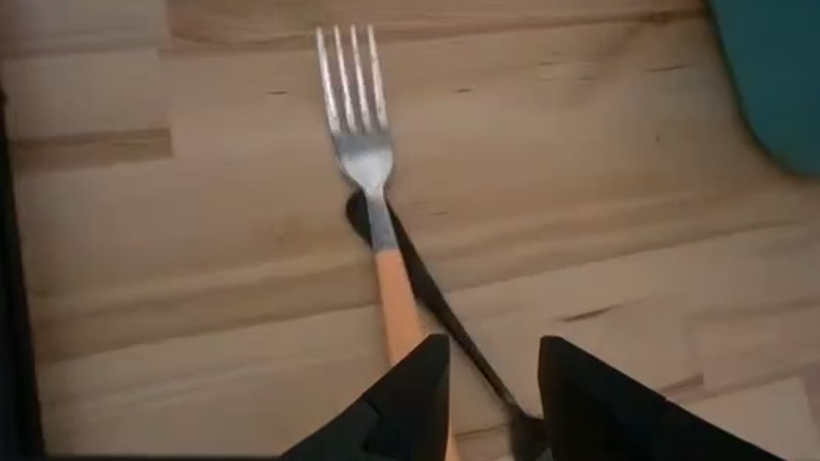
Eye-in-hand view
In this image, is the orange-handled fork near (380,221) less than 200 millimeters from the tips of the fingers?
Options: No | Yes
Yes
